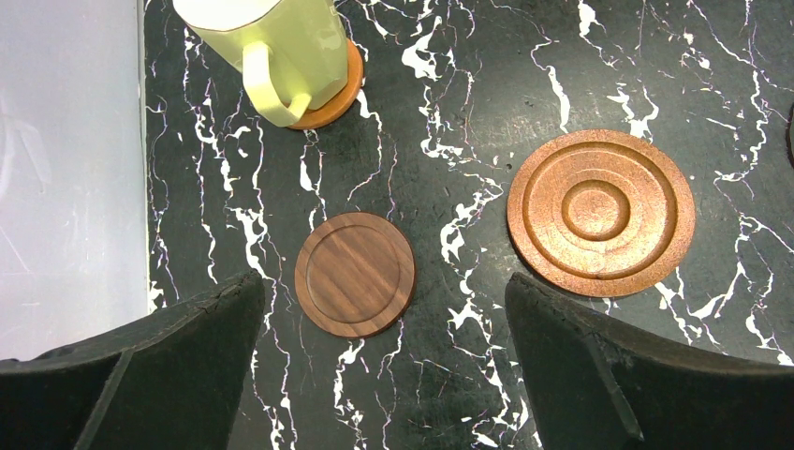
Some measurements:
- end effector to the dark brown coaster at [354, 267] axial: 8.1 cm
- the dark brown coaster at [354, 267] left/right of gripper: left
